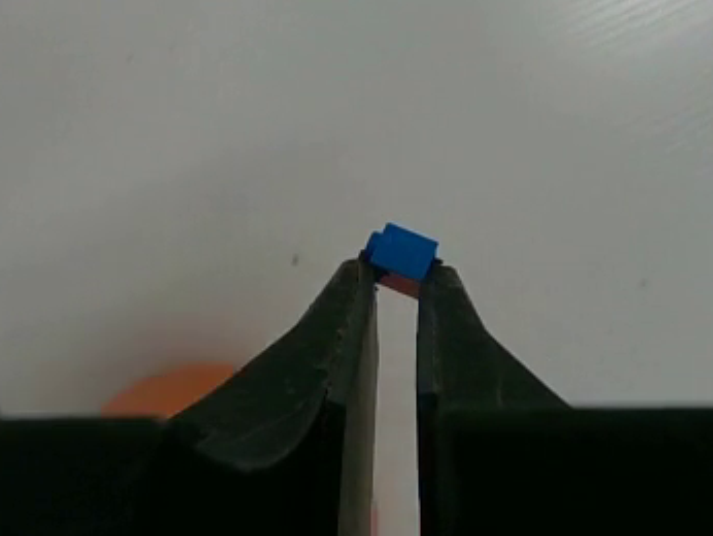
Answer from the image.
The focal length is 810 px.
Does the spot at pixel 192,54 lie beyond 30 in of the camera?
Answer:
Nope
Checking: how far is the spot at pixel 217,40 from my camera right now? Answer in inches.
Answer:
14.2 in
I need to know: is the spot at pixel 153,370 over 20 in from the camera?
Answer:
Nope
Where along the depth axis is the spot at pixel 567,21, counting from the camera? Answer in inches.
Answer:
13.3 in
